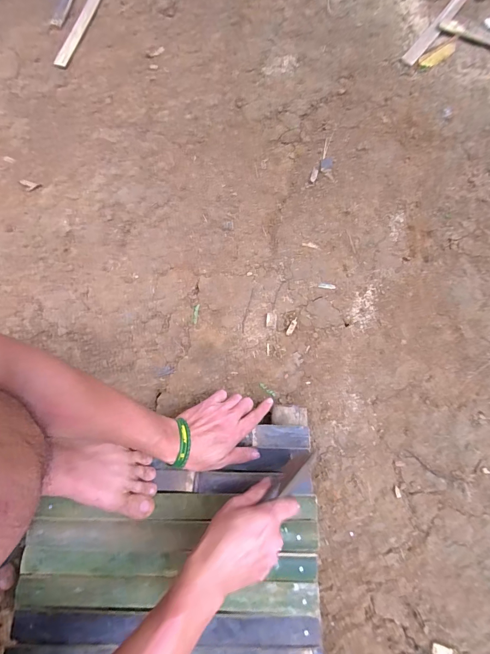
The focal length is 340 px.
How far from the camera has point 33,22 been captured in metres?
0.790

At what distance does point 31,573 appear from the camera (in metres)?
0.475

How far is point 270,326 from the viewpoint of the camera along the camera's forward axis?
622mm

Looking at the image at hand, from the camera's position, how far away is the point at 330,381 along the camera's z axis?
1.989ft

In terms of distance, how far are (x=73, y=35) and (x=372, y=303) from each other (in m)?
0.943

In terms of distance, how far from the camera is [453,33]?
75.8cm

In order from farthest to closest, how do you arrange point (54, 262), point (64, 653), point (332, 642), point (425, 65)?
point (425, 65) > point (54, 262) > point (332, 642) > point (64, 653)

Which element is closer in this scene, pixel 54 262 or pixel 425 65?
pixel 54 262

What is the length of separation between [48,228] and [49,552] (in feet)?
1.822

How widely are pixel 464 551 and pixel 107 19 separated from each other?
4.449ft

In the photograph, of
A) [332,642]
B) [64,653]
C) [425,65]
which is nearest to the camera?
[64,653]

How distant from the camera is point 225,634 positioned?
45.7 centimetres

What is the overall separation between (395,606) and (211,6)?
1.288 metres

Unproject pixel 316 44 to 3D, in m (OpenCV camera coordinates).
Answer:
(0.166, -0.663, 0.766)

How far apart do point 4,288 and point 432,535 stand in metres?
0.881

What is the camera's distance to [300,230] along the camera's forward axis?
65.4 cm

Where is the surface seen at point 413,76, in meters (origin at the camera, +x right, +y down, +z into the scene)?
(0.377, -0.562, 0.736)

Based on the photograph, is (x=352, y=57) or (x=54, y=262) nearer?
(x=54, y=262)

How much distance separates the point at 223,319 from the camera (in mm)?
622

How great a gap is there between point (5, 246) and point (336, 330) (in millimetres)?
670

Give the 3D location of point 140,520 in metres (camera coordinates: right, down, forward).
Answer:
(-0.150, 0.275, 0.492)

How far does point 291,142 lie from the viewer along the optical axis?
0.687 metres

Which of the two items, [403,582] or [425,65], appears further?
[425,65]
